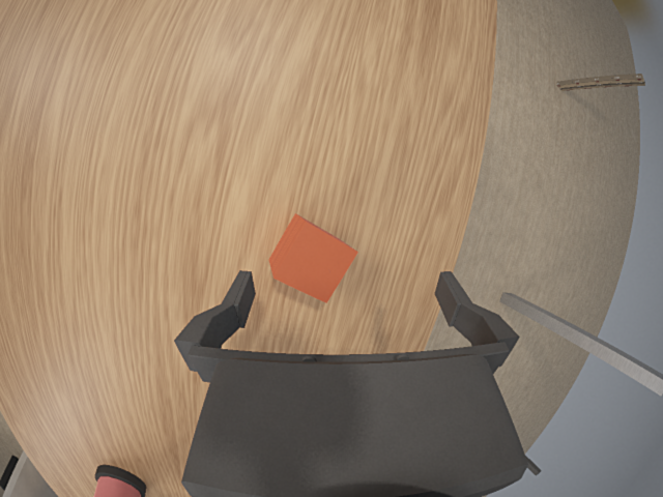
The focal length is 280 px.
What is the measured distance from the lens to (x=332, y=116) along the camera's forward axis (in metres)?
0.221

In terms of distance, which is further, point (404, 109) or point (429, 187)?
point (429, 187)

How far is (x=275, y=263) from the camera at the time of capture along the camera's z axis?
21.0 cm

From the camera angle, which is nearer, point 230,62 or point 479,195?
point 230,62

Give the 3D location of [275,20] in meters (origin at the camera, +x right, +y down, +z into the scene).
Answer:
(-0.049, -0.199, 0.182)

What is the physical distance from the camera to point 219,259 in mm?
224

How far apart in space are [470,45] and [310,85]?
21.1 cm

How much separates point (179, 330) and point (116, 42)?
0.275 metres

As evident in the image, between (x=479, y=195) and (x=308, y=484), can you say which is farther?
(x=479, y=195)

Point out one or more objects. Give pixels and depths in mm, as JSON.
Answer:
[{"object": "cube", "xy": [311, 259], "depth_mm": 199}]

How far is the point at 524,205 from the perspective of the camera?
1269mm

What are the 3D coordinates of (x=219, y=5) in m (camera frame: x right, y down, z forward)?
(-0.098, -0.213, 0.163)

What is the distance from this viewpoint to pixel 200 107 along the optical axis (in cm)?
18.7

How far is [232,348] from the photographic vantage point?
0.811ft

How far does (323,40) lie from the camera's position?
0.199 metres

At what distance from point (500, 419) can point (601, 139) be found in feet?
9.533

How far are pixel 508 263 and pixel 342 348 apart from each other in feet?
4.668

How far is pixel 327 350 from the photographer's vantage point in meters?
0.279
